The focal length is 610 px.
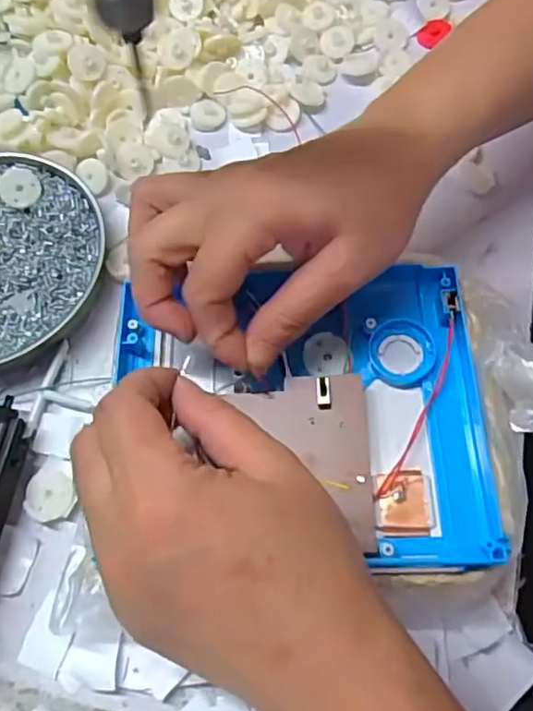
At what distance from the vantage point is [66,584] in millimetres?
270

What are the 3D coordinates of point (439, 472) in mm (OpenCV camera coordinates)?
(74, 49, 273)

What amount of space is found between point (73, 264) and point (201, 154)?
10.8 centimetres

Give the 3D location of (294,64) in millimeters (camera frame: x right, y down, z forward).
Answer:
(19, -199, 401)

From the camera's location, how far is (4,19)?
37.7 cm

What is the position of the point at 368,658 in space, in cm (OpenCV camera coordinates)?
(2.9, 8.7, 18.9)

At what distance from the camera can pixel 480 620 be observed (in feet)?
0.913

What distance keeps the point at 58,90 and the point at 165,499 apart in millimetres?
295

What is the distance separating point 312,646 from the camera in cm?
18.9

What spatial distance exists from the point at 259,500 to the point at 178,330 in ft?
0.304

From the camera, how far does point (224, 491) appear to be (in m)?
0.198

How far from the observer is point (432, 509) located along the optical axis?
268 millimetres

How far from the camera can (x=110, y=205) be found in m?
0.370

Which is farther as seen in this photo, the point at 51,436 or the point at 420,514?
the point at 51,436

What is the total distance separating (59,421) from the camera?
1.052 ft

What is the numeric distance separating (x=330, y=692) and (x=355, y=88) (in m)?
0.344

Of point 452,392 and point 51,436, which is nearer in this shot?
point 452,392

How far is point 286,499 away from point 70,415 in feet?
0.520

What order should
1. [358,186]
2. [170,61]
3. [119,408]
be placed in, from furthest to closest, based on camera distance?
[170,61] > [358,186] > [119,408]

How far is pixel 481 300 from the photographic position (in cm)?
29.7

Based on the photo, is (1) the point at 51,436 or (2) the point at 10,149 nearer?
(1) the point at 51,436

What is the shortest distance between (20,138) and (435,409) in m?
0.286

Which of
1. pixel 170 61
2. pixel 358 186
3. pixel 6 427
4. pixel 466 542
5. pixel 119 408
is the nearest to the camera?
pixel 119 408
